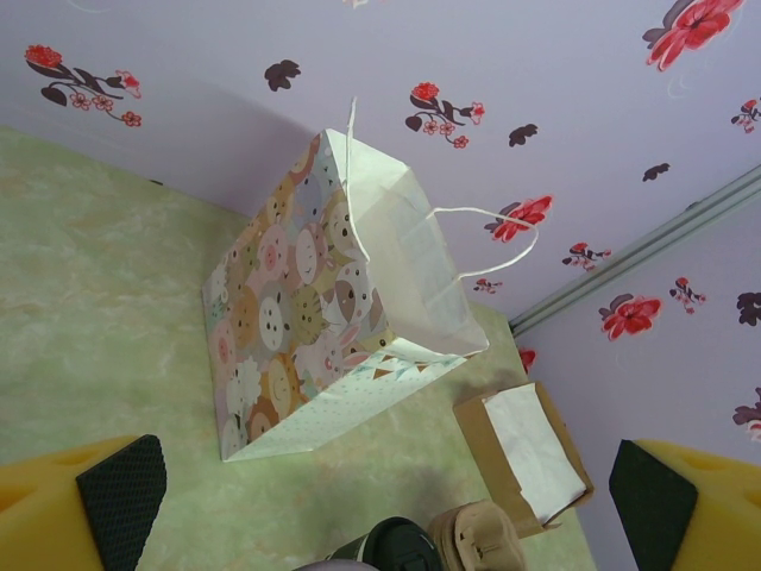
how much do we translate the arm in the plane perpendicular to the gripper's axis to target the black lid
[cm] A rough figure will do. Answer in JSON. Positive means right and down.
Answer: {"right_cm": 1, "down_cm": 32}
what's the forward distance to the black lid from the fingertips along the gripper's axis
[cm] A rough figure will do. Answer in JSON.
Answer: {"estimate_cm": 17}
